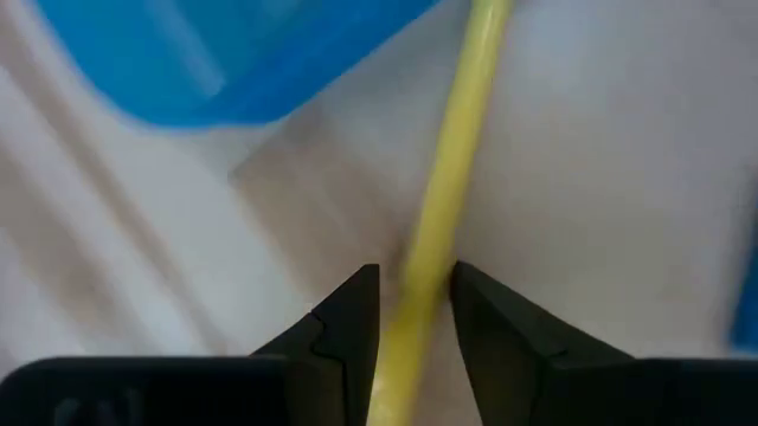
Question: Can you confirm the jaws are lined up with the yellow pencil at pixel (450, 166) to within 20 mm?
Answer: No.

